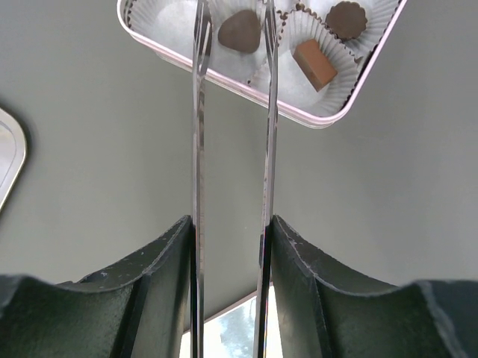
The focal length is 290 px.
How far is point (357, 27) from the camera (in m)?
0.211
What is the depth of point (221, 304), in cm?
27.6
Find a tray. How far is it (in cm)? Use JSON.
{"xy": [299, 115], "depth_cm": 20.2}
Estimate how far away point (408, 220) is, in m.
0.243
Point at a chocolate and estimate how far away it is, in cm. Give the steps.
Position in the image: (240, 33)
Opposite edges: (219, 31), (260, 31)
Apparent size = 260 - 219 = 41 px
Physical size ≈ 3.2 cm
Distance = focal length · physical size / apparent size = 290 · 3.2 / 41 = 22.6 cm
